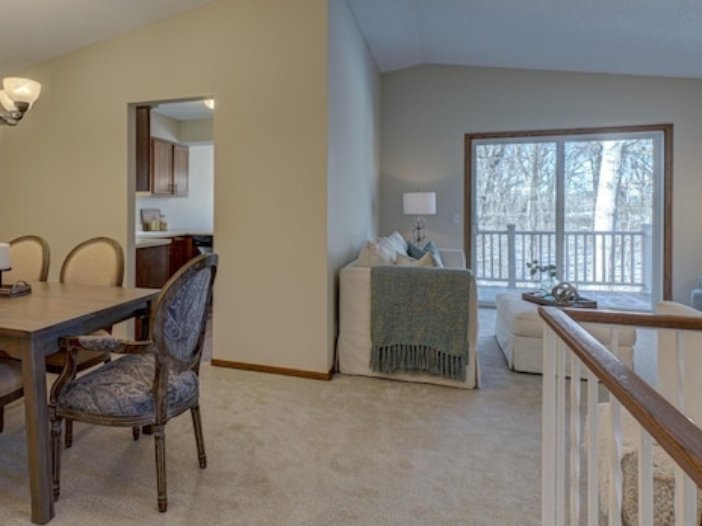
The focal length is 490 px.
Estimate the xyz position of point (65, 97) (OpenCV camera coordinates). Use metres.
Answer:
(-2.41, -1.40, 3.89)

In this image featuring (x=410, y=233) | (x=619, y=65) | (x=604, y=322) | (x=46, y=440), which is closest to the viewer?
(x=604, y=322)

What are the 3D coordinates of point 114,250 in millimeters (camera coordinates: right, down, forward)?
(-1431, -78, 2833)

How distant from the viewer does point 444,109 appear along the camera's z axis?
5945 mm

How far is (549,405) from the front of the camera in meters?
1.40

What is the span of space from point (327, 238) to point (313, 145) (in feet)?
2.08

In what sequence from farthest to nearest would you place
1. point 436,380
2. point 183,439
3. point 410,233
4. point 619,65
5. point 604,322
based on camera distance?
point 410,233 > point 619,65 > point 436,380 > point 183,439 > point 604,322

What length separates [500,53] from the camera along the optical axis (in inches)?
204

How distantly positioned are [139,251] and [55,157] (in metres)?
1.08

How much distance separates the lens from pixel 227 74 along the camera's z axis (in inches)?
136

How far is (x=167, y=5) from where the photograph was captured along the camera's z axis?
134 inches

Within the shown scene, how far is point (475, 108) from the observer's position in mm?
5869

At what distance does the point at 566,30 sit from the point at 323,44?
2.30 m

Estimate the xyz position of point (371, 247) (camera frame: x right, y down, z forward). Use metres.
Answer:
(0.14, -0.12, 3.71)

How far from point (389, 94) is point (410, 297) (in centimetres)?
357

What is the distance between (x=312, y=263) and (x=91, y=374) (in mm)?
1675

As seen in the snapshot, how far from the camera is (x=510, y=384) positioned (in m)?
3.38

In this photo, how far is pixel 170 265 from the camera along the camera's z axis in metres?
5.32

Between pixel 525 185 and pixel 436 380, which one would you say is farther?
pixel 525 185

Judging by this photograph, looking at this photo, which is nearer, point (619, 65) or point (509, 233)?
point (619, 65)

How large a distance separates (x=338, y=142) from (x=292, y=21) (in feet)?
2.91

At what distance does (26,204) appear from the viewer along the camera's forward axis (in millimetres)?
4058

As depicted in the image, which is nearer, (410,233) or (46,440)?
(46,440)
